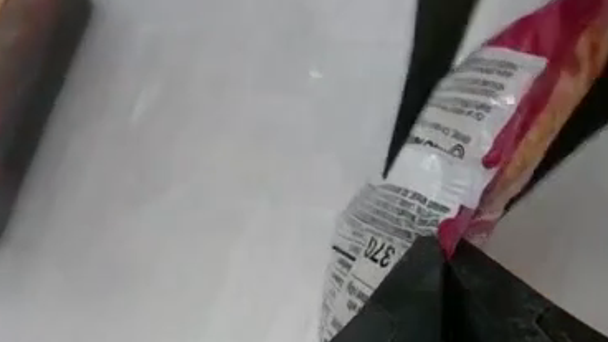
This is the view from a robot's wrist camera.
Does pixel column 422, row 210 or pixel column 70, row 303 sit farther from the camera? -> Pixel column 70, row 303
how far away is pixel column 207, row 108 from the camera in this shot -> 29.9 centimeters
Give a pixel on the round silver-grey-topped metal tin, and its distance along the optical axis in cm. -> This photo doesn't show any round silver-grey-topped metal tin.
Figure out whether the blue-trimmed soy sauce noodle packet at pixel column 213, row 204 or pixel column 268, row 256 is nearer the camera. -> I don't see any blue-trimmed soy sauce noodle packet in this image.
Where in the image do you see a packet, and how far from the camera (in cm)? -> column 579, row 5, 10.5 centimeters
